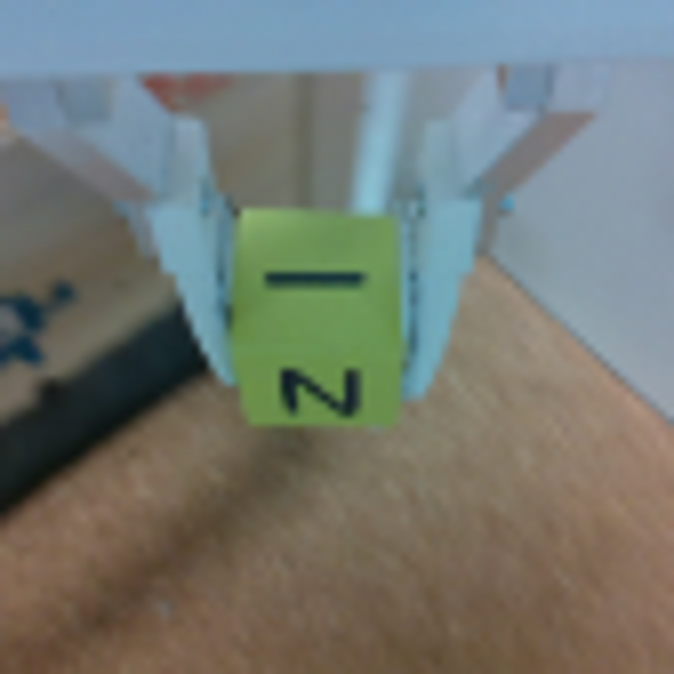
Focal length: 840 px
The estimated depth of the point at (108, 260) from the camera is 0.350 meters.
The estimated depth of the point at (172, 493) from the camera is 0.437 meters.
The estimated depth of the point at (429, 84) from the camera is 0.450 meters.
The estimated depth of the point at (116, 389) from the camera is 0.299 meters.
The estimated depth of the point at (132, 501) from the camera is 0.435 meters.
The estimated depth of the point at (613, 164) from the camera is 0.426 meters.
